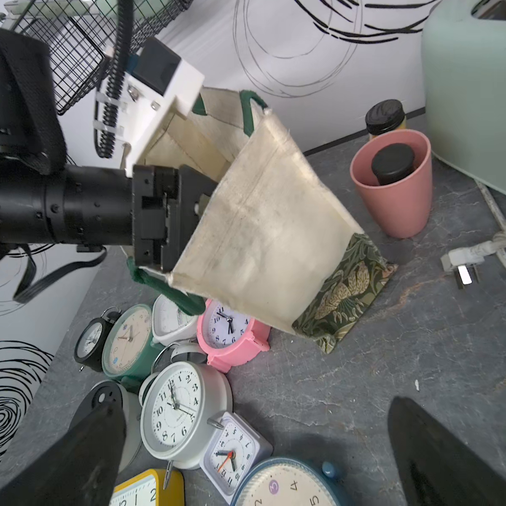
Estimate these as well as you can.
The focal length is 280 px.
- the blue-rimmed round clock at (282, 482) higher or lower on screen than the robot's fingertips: lower
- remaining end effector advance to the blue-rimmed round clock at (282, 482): 84 millimetres
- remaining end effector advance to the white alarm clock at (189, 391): 184 millimetres
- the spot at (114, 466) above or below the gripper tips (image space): below
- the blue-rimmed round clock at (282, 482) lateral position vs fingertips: right by 24 millimetres
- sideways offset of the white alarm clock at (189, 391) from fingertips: left by 86 millimetres
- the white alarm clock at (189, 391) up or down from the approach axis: down
